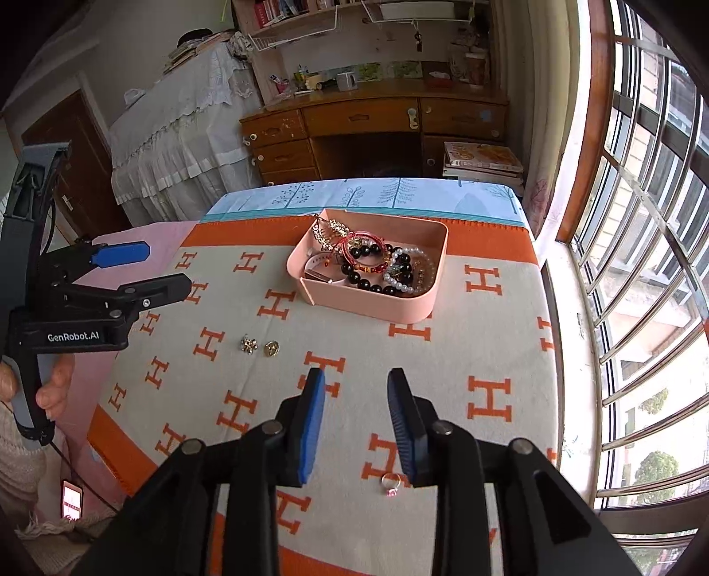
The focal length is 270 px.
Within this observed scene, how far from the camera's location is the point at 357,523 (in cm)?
18.4

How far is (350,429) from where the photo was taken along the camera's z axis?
24.0 cm

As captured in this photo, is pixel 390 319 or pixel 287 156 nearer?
pixel 390 319

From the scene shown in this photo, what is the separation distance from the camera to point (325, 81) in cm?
109.1

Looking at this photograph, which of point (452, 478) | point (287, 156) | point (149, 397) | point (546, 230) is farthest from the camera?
point (287, 156)

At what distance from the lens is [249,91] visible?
1.044 m

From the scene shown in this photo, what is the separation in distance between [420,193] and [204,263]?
0.412 metres

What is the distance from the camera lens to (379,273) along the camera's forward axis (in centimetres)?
33.1

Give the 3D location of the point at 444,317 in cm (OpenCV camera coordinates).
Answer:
(10.0, 1.4, 29.1)

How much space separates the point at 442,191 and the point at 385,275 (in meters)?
0.238

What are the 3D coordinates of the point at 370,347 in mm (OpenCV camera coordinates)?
(16, 45, 287)

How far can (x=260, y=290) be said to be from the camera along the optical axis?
0.369 meters

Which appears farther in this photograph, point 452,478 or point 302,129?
point 302,129

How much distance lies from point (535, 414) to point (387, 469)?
153 millimetres

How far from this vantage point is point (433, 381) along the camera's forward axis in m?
0.253

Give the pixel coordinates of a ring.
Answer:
[391, 483]

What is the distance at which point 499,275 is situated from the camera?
30.9 centimetres

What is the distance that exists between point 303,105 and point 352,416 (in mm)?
1181
